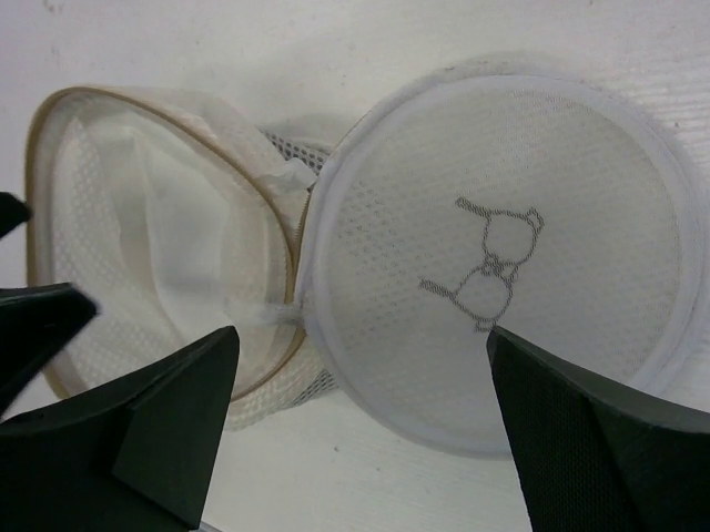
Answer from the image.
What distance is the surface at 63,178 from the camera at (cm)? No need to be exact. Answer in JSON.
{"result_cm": 21}
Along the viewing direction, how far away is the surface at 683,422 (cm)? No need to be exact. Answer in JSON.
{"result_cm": 7}
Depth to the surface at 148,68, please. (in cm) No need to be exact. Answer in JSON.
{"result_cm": 32}
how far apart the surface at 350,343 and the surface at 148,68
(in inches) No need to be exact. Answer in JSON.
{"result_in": 11}
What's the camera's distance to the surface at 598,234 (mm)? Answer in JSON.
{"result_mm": 189}
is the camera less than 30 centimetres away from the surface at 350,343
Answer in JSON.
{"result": true}
